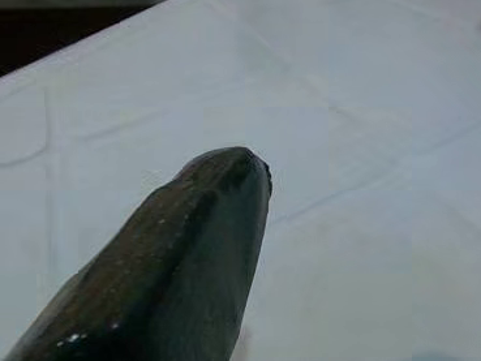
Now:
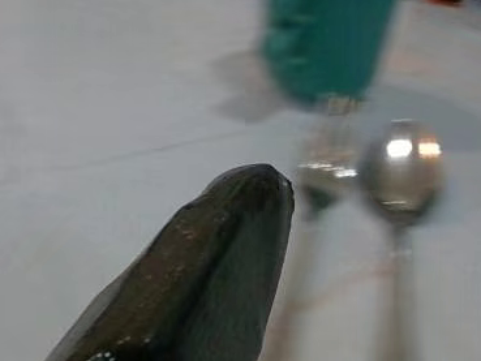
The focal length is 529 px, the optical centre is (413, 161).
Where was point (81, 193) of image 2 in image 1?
[457, 169]
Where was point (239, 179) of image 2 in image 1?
on the gripper
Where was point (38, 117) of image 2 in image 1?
[369, 110]
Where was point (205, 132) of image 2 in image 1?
out of view
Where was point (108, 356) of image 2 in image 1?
on the gripper
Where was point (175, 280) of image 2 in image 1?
on the gripper
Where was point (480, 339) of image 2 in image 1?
out of view
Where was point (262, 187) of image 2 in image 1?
on the gripper
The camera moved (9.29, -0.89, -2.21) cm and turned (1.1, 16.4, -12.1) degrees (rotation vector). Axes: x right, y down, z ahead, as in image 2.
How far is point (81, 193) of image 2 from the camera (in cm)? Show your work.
Same point in image 1: (457, 169)
Lens distortion: small
Without the rotation = (457, 169) rotated by (-1.1, -16.4, 12.1) degrees = (301, 172)
Shift in x = 301 - 81 = 220 px
Pixels from centre = 301 - 413 = -112 px
Depth = (focal length * move right - pixels from centre * move ahead) / shift = (529 * 9.29 - (-112) * (-2.21)) / 220 = (4914.41 - 247.52) / 220 = 4666.89 / 220 = 21.2 cm
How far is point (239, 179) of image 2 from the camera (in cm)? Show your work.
Same point in image 1: it moves with the camera, so can't triangulate
Estimated depth ~ 8.6 cm
